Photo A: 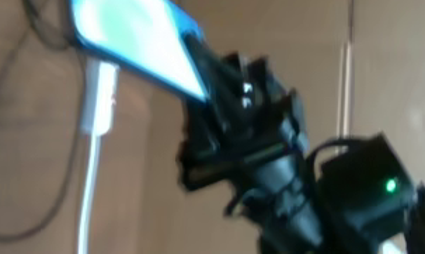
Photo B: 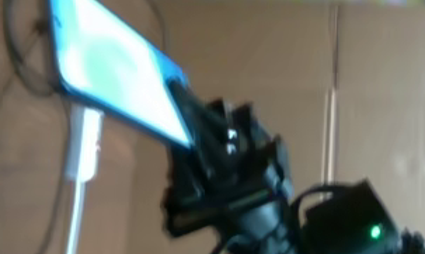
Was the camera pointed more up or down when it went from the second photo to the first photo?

Down.

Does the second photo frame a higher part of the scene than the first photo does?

Yes.

